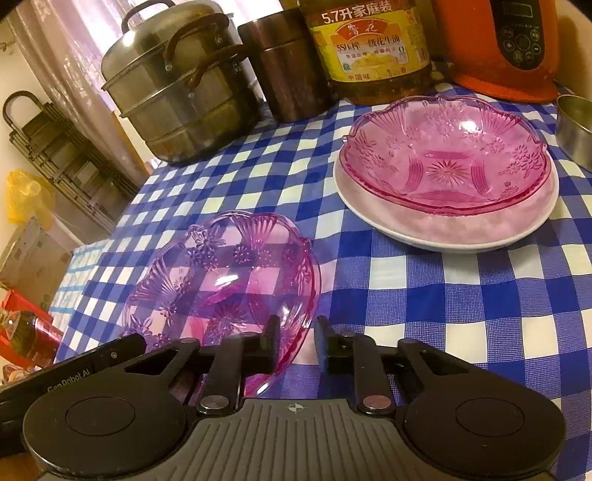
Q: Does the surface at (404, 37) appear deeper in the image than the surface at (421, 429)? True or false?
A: true
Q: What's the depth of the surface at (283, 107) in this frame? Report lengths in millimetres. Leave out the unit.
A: 427
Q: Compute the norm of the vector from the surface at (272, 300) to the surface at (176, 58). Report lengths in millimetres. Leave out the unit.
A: 385
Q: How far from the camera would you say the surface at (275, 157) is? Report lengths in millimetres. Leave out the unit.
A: 370
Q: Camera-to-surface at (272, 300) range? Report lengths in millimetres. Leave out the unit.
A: 192
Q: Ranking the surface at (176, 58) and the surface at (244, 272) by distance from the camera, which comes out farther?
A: surface at (176, 58)
